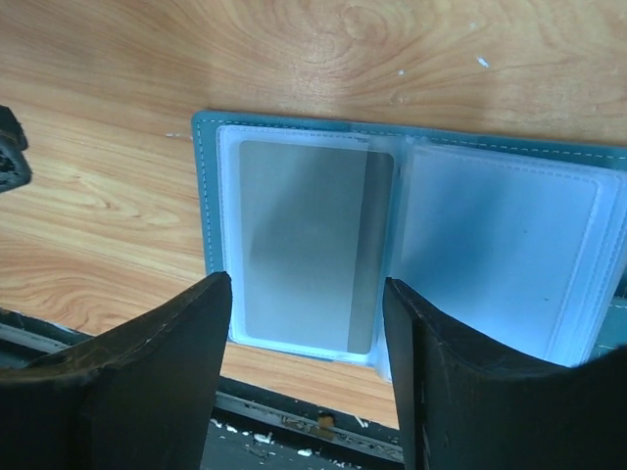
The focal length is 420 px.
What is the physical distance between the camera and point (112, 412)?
0.07 meters

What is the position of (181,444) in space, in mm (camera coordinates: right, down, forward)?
(-31, 50, 100)

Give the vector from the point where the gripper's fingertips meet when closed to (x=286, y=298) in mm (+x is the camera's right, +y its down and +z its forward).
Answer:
(-8, 8, 20)

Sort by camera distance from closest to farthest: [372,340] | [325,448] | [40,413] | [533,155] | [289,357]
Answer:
[40,413], [533,155], [372,340], [289,357], [325,448]

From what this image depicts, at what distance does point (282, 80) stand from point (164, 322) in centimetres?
9.1

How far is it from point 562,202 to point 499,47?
5.0cm

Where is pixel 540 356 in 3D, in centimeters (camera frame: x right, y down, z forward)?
(7.2, 3.9, 13.2)

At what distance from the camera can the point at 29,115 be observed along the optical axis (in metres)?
0.18

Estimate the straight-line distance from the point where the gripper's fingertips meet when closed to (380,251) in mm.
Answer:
29

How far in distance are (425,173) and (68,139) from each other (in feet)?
0.49

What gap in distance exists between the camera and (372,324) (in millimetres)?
164

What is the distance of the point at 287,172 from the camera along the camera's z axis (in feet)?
0.49

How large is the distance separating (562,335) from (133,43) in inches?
6.98

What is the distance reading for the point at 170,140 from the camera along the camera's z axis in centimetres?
16.7

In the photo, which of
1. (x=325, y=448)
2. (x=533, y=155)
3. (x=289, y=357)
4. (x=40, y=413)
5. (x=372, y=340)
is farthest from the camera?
(x=325, y=448)

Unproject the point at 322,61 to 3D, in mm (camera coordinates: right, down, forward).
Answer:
(3, -58, 140)

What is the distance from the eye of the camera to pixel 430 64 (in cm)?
13.1

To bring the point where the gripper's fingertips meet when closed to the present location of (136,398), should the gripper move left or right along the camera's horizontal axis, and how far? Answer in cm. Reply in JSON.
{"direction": "left", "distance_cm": 2.9}

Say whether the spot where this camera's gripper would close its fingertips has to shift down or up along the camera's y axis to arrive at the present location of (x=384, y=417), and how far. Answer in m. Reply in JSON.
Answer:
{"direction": "down", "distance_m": 0.068}

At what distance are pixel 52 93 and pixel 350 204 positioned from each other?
0.431ft

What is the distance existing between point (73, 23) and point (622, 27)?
0.601 ft

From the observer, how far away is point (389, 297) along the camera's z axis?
5.18 inches

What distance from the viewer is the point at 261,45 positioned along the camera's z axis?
0.14 m

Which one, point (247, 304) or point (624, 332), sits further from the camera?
point (247, 304)

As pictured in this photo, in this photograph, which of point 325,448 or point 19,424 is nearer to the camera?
point 19,424

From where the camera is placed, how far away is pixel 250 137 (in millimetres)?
146

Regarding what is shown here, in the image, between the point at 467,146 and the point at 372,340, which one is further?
the point at 372,340
